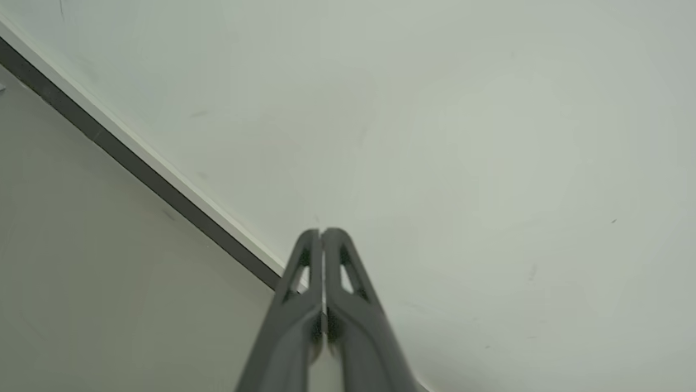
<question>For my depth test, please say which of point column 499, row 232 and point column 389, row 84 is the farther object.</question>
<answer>point column 499, row 232</answer>
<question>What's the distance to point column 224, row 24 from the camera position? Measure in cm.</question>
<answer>59.0cm</answer>
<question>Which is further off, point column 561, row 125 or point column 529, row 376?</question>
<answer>point column 529, row 376</answer>
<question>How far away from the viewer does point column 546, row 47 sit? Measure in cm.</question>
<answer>59.3cm</answer>
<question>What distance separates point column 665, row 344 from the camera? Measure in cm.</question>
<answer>85.9cm</answer>
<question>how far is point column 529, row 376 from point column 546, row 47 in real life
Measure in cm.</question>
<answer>72.9cm</answer>
